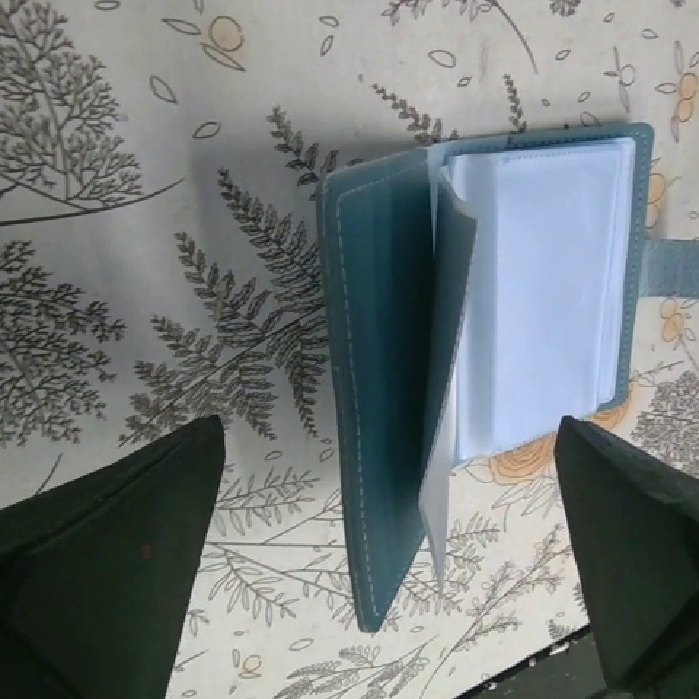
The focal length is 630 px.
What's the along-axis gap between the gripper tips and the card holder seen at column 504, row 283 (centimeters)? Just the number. 5.4
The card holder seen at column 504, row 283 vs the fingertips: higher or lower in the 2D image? higher
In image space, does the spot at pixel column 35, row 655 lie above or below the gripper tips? below
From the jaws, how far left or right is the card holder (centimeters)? 3.2 to the right
